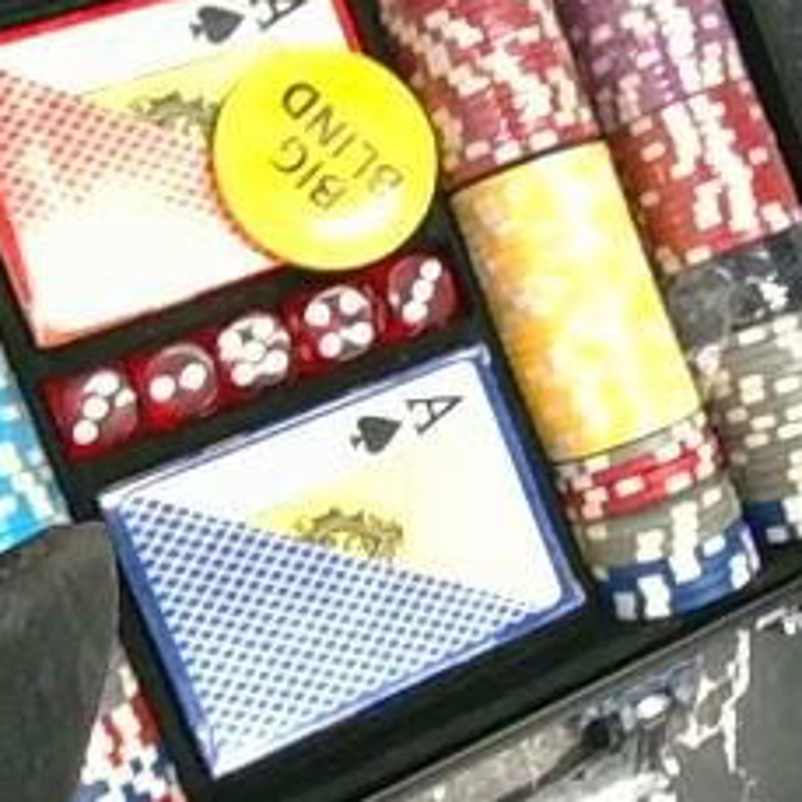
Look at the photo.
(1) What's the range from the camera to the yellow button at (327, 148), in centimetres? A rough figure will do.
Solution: 30
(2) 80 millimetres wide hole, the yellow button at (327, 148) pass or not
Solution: Yes
